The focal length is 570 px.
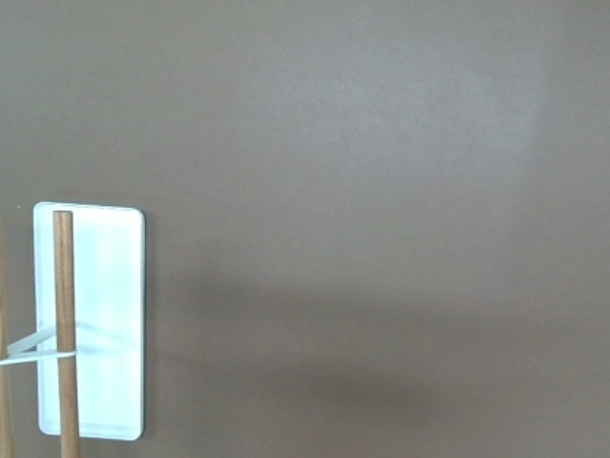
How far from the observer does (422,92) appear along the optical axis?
0.534 m

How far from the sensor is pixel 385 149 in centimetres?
54.2

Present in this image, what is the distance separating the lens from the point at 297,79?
0.546 metres

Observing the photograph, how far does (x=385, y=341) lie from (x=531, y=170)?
219 mm

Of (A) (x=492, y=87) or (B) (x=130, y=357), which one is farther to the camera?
(B) (x=130, y=357)

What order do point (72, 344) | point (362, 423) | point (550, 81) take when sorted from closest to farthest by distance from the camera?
point (72, 344)
point (550, 81)
point (362, 423)

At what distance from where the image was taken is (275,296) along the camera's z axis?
0.566 metres

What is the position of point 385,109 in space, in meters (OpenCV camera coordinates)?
(0.076, -0.112, 0.539)

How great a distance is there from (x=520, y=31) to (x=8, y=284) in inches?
21.79

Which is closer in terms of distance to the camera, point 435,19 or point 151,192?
point 435,19

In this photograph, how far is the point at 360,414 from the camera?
1.857 feet

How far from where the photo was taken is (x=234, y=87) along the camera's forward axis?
0.554 metres

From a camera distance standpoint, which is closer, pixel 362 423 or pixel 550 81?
pixel 550 81

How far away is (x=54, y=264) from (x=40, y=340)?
0.114 m

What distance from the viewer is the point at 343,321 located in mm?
560

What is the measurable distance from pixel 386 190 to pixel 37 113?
34.1 centimetres

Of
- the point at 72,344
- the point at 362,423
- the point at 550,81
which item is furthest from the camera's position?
the point at 362,423

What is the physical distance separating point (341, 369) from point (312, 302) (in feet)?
0.247

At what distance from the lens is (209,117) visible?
1.835 feet

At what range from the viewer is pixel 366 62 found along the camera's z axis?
1.764 ft

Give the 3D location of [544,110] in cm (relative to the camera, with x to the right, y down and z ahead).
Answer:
(22.5, -11.2, 52.1)

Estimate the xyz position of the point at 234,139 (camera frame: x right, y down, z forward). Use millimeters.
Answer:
(-65, -83, 558)

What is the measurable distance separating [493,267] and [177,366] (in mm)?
333
